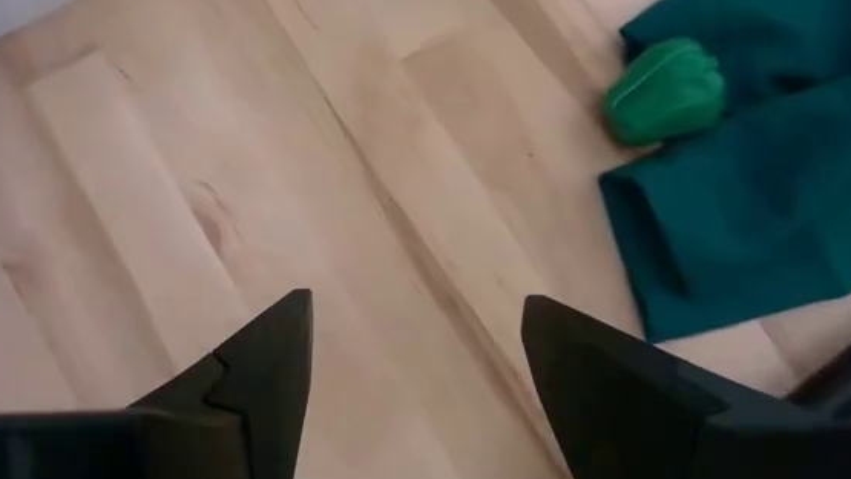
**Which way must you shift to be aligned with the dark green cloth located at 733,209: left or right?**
right

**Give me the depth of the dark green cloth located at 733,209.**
approx. 10.0 inches

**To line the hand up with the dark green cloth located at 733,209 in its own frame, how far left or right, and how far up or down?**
6.9 inches right, then 0.9 inches down

